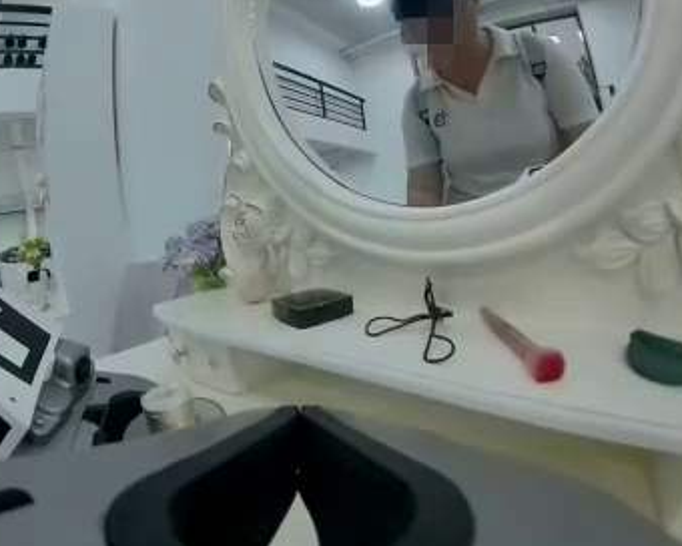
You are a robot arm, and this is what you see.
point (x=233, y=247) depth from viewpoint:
43.0 centimeters
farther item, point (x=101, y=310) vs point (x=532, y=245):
point (x=101, y=310)
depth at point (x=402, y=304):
28.9 centimeters
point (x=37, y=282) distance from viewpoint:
117.3 centimeters
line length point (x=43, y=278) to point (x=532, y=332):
202.9 centimeters
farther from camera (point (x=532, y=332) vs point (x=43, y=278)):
point (x=43, y=278)
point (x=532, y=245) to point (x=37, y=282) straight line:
203.7 centimeters
